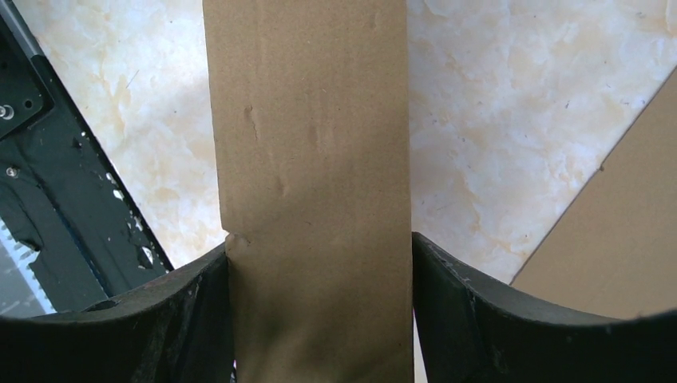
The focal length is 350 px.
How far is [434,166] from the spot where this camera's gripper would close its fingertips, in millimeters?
166

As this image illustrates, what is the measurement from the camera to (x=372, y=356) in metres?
0.115

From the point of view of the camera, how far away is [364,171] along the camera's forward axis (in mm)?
110

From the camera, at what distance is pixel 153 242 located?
0.314 metres

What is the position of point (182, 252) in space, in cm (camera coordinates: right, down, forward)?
(-14.2, 5.3, 31.3)

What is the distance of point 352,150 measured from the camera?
109mm

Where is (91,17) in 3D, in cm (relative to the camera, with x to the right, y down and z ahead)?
(-22.1, -15.8, 30.4)

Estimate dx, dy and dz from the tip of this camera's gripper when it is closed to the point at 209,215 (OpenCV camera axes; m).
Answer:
(-0.111, -0.001, 0.158)

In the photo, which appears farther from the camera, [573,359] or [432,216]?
[432,216]

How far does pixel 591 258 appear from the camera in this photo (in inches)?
10.93

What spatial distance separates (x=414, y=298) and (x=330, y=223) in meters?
0.049

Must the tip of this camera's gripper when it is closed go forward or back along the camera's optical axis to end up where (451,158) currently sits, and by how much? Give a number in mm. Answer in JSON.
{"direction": "forward", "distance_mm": 135}

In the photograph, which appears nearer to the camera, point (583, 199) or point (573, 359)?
point (573, 359)

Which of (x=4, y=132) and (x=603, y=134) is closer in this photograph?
(x=603, y=134)

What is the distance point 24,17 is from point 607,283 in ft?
1.826

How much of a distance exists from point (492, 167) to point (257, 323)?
236 mm

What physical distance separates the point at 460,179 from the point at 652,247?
0.160m

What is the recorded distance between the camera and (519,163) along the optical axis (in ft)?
0.917

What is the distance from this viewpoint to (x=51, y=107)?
0.311 metres

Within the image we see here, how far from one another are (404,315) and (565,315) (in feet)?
0.176

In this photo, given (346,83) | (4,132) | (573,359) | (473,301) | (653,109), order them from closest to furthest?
(573,359) < (473,301) < (346,83) < (653,109) < (4,132)

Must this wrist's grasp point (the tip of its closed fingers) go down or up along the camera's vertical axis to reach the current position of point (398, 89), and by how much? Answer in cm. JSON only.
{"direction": "up", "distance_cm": 5.3}

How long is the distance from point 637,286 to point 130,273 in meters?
0.436

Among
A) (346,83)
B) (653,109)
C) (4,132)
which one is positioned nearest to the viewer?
(346,83)

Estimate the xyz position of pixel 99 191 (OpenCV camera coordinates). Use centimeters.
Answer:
(-22.0, -0.2, 31.4)

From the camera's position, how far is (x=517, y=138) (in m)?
0.278

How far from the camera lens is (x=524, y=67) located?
0.274m
